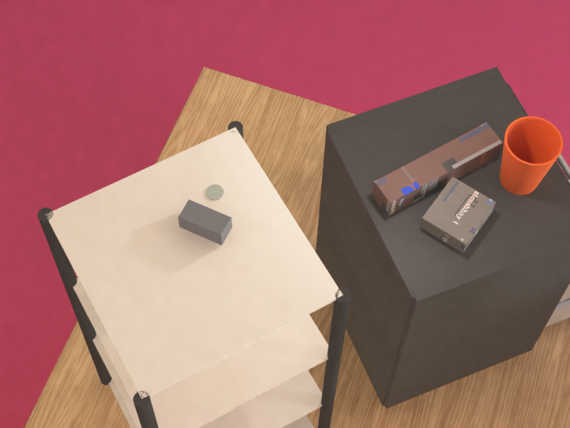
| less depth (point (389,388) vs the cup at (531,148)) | The cup at (531,148). |
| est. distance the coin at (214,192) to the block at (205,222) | 6 cm. |
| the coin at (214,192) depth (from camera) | 144 cm. |
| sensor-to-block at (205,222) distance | 139 cm. |
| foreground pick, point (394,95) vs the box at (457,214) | The box at (457,214). |
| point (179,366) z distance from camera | 133 cm. |
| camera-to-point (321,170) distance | 218 cm. |
